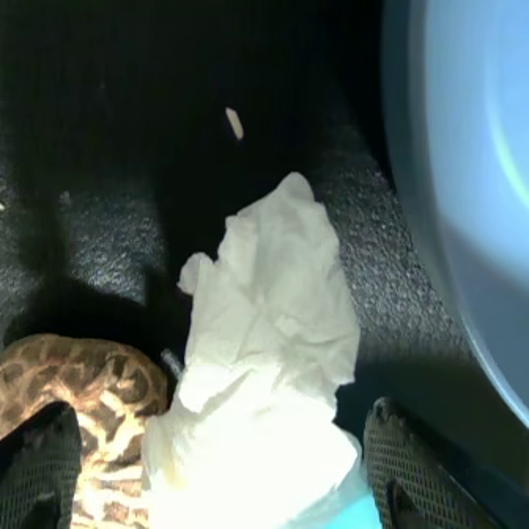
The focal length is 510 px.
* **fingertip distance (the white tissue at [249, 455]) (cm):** 0.8
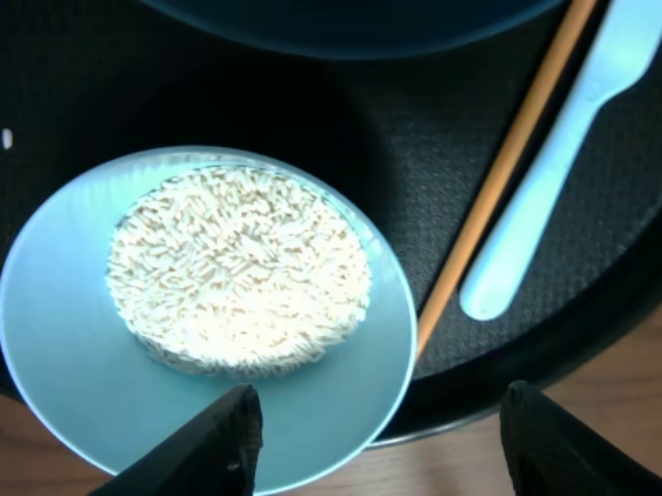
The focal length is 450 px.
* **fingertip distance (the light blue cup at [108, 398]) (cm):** 11.0
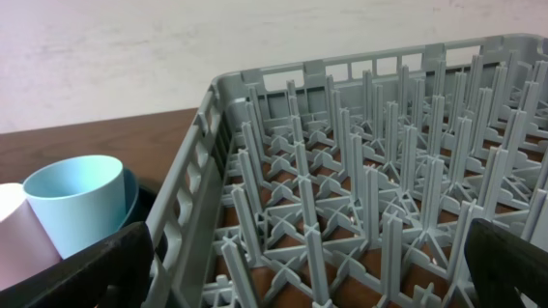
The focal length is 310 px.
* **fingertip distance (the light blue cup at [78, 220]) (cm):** 26.2
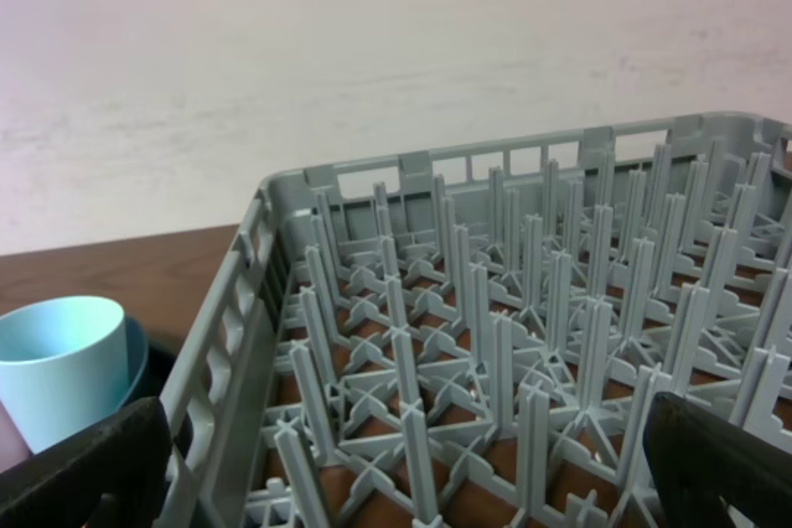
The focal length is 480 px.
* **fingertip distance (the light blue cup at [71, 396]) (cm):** 26.0
